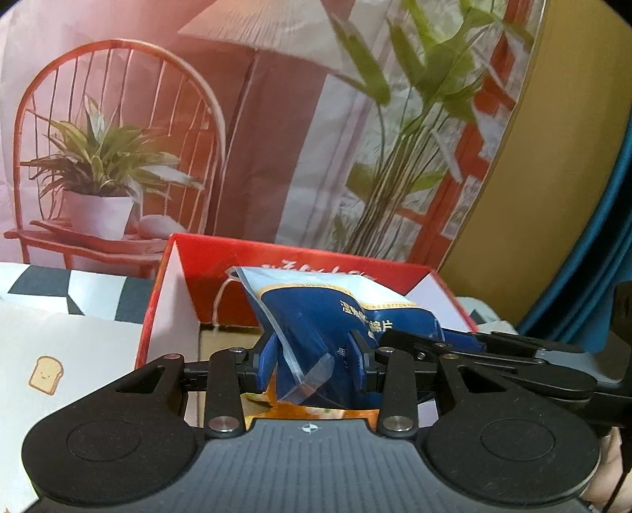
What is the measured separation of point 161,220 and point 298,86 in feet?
0.968

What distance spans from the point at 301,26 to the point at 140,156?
0.965ft

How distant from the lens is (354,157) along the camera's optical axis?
44.4cm

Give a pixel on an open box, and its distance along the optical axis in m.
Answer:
(304, 261), 0.289 m

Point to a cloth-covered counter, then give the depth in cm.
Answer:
(71, 343), 23.1 cm

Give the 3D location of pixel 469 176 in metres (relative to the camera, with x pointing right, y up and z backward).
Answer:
(0.317, 0.175, -0.505)

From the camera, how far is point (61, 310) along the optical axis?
10.10 inches

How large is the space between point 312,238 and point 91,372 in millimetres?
403

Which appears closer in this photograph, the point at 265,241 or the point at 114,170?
the point at 114,170

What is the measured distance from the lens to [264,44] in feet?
1.018

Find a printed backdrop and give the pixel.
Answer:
(253, 138)

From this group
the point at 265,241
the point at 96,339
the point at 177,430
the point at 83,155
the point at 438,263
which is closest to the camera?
the point at 177,430

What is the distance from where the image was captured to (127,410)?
0.183 ft

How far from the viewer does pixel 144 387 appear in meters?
0.075

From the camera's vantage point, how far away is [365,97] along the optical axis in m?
0.386

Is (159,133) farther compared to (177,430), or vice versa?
(159,133)

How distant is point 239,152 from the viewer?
39.9cm

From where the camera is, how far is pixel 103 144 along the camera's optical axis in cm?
32.9

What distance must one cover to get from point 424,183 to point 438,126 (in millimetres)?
111

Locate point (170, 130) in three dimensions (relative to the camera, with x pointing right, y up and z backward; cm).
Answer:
(-19.7, 19.1, -35.2)
